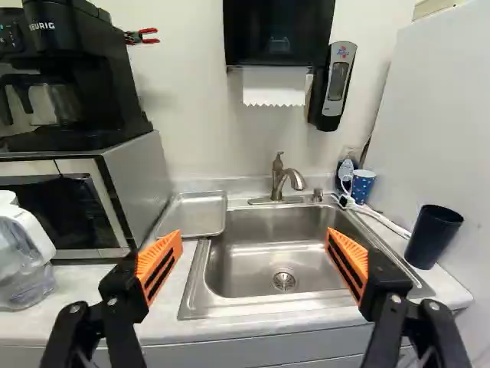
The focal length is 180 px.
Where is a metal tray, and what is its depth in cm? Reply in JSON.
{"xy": [197, 214], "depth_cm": 76.6}
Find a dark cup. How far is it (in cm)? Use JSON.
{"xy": [438, 224], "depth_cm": 44.3}
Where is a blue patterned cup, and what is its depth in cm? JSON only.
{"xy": [363, 179], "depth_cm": 75.7}
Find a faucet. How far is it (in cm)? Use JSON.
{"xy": [281, 174], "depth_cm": 71.7}
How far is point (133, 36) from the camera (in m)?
0.545
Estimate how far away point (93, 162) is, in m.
0.395
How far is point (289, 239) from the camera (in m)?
0.862
